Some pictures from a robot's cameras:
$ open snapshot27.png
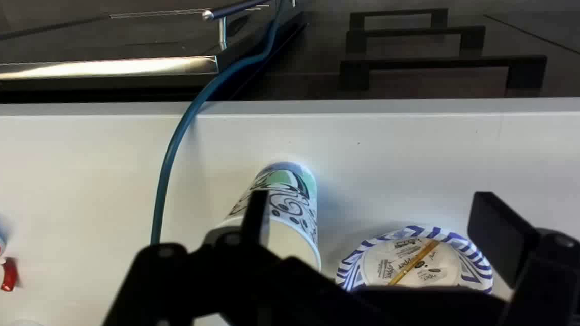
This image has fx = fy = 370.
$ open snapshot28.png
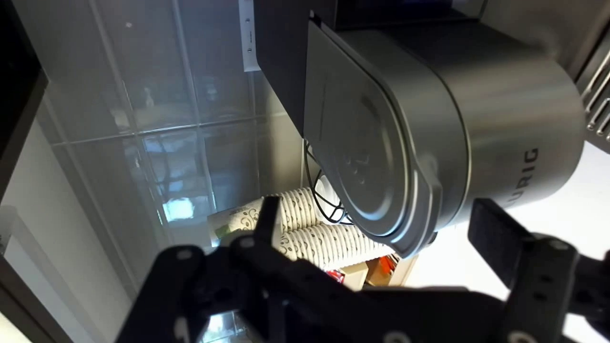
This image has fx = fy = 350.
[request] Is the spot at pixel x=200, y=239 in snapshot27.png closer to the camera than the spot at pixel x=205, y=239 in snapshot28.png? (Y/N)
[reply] Y
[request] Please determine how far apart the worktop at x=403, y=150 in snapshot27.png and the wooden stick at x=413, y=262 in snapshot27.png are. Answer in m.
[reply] about 0.131 meters
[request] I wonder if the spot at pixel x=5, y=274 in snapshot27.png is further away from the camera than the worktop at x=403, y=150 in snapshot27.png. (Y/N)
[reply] Y
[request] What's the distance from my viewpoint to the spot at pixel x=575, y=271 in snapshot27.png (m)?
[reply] about 0.093 meters
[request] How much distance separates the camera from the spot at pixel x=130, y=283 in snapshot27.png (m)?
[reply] about 0.096 meters
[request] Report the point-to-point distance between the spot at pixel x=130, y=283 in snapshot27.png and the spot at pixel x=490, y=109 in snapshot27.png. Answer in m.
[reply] about 0.320 meters
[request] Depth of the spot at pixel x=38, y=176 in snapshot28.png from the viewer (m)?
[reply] about 0.471 meters
